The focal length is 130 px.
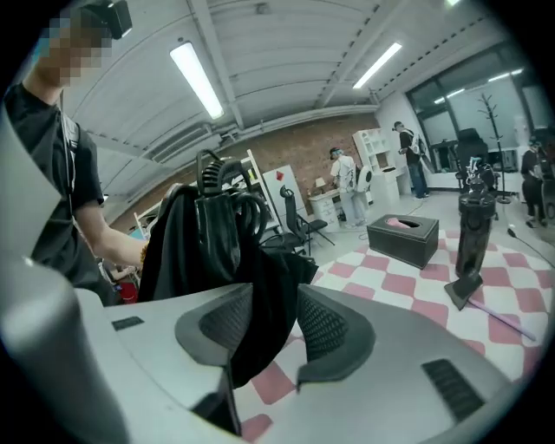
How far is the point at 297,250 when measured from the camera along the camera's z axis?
215.9 cm

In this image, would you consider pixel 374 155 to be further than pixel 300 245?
Yes

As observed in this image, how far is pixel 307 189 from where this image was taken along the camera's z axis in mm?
3086

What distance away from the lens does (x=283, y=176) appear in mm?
2369

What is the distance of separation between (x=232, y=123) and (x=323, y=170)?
92.15 inches

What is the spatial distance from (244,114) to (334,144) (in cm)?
227.7

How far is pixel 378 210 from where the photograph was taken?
2.601 metres

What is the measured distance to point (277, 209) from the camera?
2463mm

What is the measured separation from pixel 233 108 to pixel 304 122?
1854mm

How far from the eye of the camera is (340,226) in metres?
2.712

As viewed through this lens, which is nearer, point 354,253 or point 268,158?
point 354,253

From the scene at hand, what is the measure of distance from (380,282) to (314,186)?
10.019ft

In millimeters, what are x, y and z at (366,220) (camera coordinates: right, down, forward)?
(1834, 4, 2358)

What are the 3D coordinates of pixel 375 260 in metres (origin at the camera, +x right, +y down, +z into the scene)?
(0.320, 0.130, 0.356)

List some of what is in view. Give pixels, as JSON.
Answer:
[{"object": "hair dryer", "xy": [218, 230]}]

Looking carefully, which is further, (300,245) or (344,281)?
(300,245)

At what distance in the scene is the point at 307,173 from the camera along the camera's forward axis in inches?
119.37

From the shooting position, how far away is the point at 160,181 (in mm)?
2755
